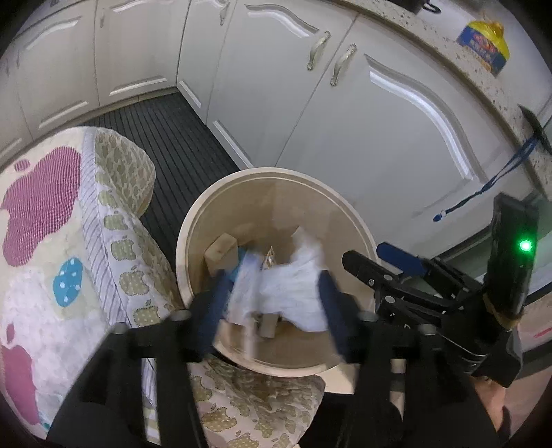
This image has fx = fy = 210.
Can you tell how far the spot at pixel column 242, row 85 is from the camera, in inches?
22.3 in

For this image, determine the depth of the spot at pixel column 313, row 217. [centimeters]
34.2 cm

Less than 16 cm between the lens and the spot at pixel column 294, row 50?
No

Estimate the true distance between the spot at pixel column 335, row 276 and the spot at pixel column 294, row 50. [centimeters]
50.1 cm

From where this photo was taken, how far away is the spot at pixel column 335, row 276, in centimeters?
34.5 cm

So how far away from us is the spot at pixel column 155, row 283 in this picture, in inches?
5.0 in

